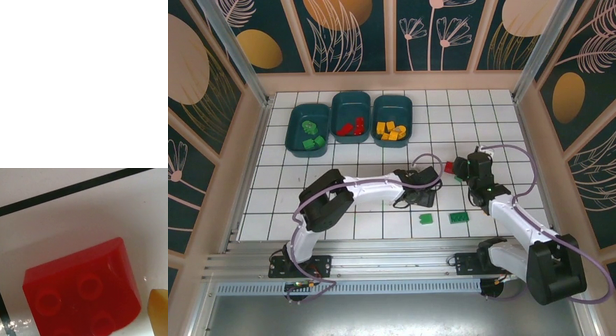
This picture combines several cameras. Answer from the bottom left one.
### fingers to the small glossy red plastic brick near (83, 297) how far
18 mm

